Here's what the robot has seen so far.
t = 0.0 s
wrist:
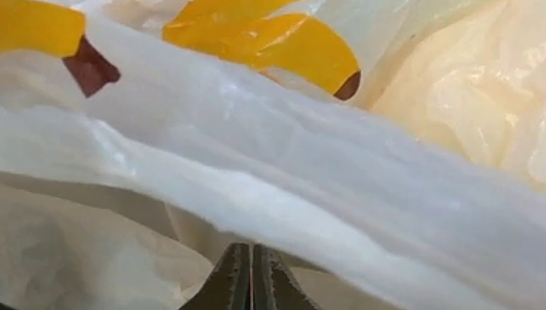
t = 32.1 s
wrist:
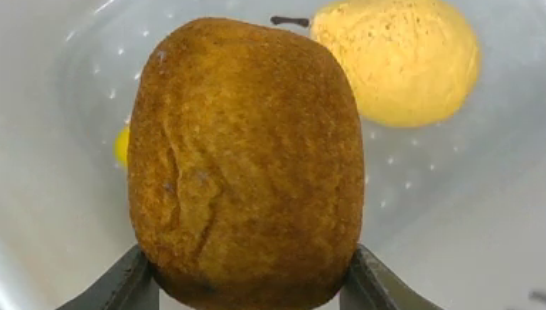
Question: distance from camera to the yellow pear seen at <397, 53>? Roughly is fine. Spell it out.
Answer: Thirty centimetres

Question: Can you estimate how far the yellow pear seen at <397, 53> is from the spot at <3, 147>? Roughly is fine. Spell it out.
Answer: Nineteen centimetres

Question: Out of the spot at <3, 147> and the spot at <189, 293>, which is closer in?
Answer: The spot at <189, 293>

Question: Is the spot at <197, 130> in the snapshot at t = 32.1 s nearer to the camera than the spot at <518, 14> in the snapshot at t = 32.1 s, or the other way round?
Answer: The spot at <197, 130> in the snapshot at t = 32.1 s

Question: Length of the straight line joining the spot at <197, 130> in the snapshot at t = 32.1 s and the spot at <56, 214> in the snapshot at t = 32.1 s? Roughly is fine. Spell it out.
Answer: Eighteen centimetres

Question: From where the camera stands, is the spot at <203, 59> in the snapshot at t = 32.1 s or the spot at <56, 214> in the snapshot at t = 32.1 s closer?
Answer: The spot at <203, 59> in the snapshot at t = 32.1 s

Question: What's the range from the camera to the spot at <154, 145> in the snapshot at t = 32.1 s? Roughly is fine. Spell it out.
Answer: Twelve centimetres

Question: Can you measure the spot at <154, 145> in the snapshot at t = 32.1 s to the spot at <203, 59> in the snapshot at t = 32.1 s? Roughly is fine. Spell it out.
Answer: Two centimetres

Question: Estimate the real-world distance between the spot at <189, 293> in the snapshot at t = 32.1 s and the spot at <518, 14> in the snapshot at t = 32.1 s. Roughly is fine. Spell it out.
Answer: Thirty-two centimetres

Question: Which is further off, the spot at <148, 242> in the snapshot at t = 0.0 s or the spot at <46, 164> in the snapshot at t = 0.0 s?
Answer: The spot at <148, 242> in the snapshot at t = 0.0 s

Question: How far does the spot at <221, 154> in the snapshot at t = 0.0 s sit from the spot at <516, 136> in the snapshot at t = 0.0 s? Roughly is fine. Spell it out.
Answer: Eight centimetres

